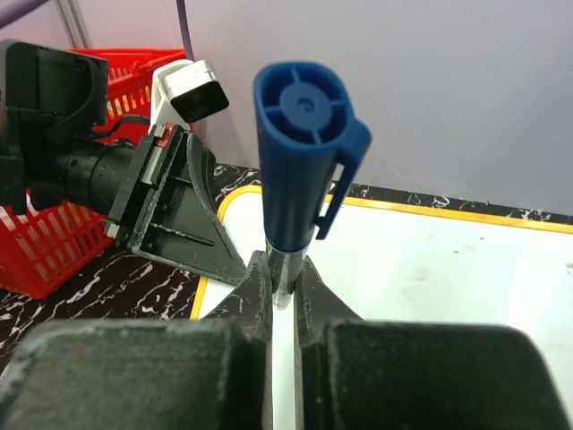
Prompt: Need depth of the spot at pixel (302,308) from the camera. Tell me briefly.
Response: About 9.0 cm from the camera.

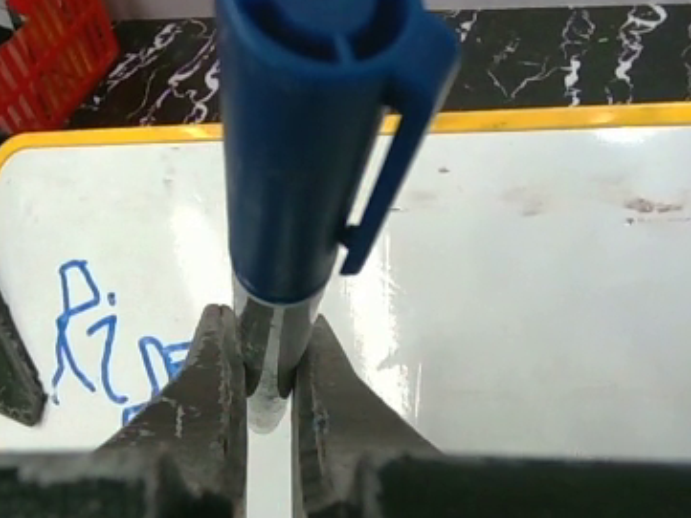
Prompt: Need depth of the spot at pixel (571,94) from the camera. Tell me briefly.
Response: About 52.8 cm from the camera.

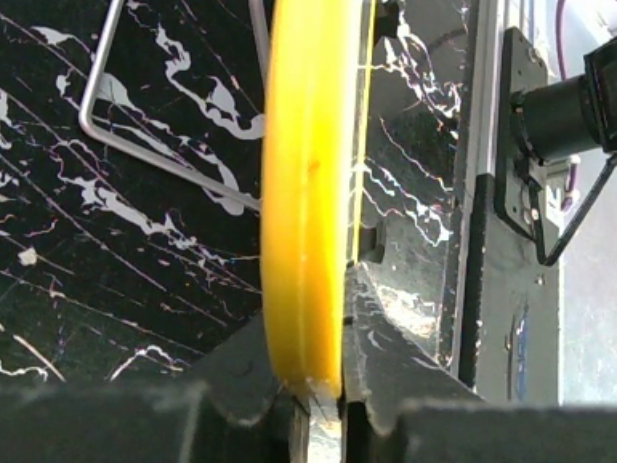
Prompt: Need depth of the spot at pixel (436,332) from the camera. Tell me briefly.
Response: About 40.7 cm from the camera.

